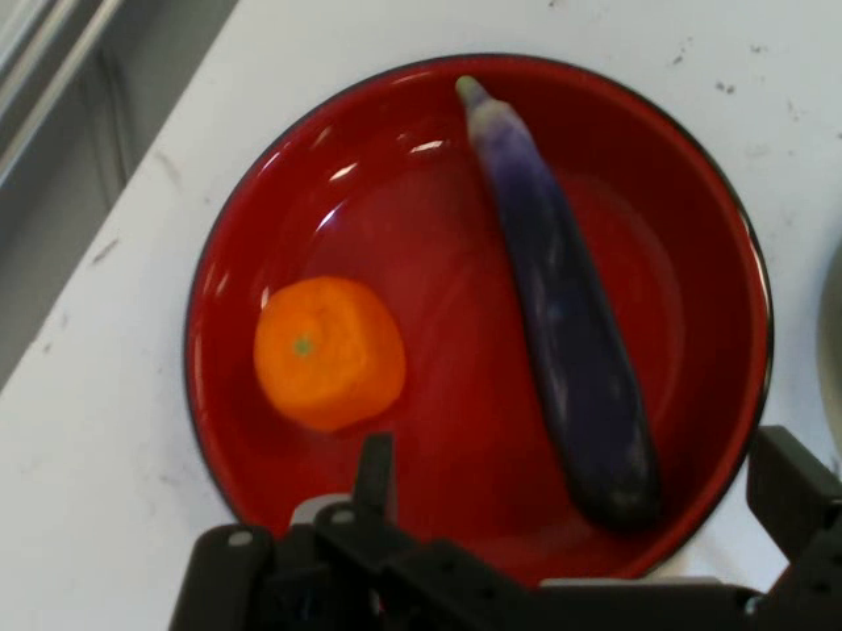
How long would the long purple eggplant be if I held it up to a ruler? Tell me briefly.
Probably 184 millimeters.
Does a 20 millimeters opening suffice to grasp the long purple eggplant across its width? Yes or no?
No.
Of the red plate and the long purple eggplant, which sits deeper in the scene? Tell me briefly.
the red plate
